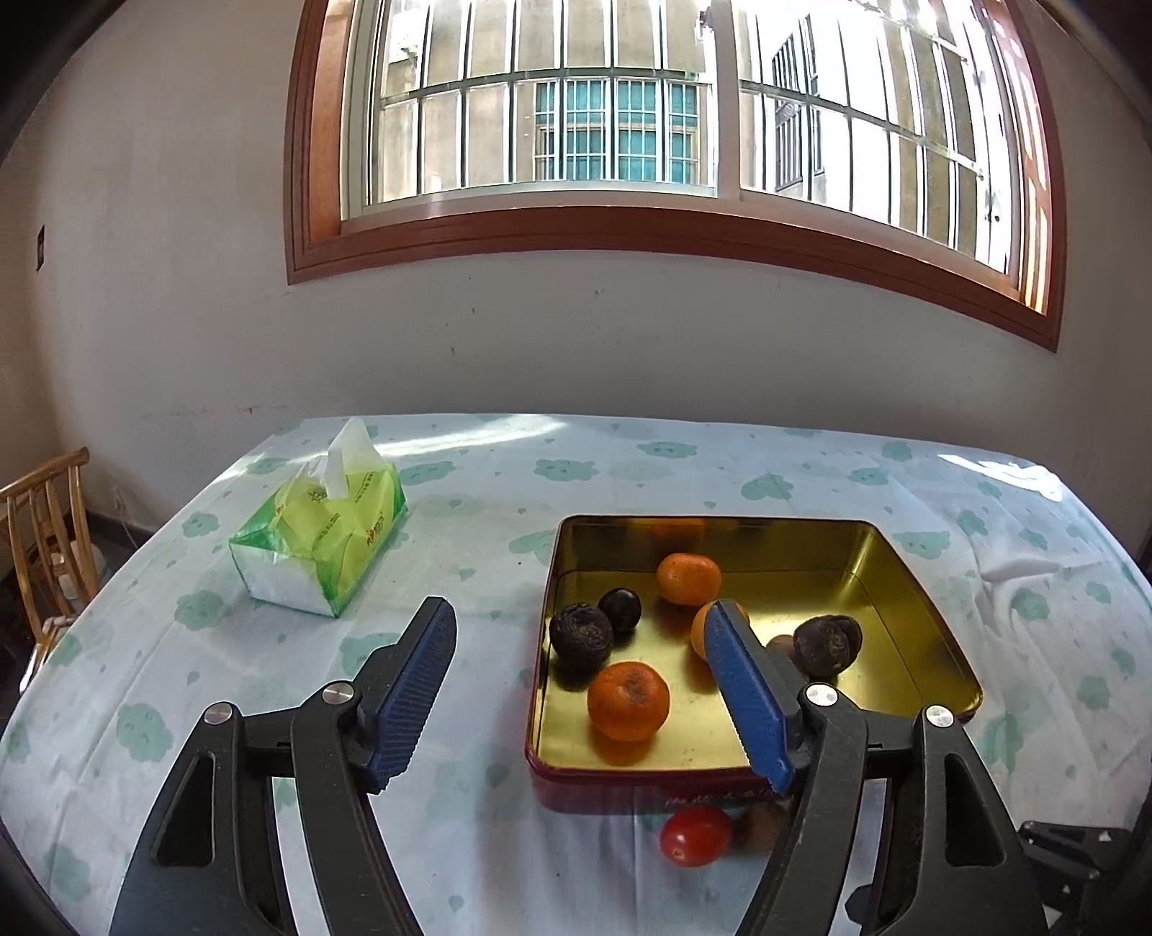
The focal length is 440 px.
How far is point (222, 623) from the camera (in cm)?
24.1
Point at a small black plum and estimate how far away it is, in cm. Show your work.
Pixel: (621, 608)
Endpoints: (610, 589), (635, 628)
Apparent span = √((635 - 610)² + (628 - 589)²) = 46 px
Physical span ≈ 2.9 cm
Distance = focal length · physical span / apparent span = 440 · 2.9 / 46 = 27.7 cm
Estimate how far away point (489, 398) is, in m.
0.702
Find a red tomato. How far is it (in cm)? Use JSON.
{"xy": [695, 834], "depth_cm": 13.3}
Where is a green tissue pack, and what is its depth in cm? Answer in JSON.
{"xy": [320, 536], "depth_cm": 26.2}
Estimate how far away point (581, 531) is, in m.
0.293
